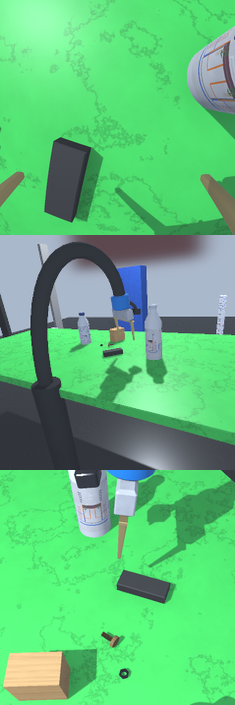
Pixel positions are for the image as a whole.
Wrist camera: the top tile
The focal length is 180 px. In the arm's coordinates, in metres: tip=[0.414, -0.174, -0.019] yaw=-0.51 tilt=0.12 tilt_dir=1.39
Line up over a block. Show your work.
Block: at (65, 178)
Spot straight below the gripper: (119, 144)
Error right in the picture ≈ -0.050 m
Error up in the picture ≈ -0.029 m
Picture right, in the arm's axes = (cos(yaw), sin(yaw)) = (cos(-0.51), sin(-0.51)) = (0.873, -0.488)
Picture up, in the arm's axes = (-sin(yaw), cos(yaw)) = (0.488, 0.873)
Move = error right × picture right + error up × picture up = -0.050 × (0.873, -0.488) + (-0.029) × (0.488, 0.873) = (-0.058, -0.001) m
Target = tip + move = (0.414, -0.174) + (-0.058, -0.001) = (0.356, -0.175) m
Distance to move = √((-0.058)² + (-0.001)²) = 0.058 m
Lined up to begin with (within 0.02 m)? 0.058 ≥ 0.02, so no
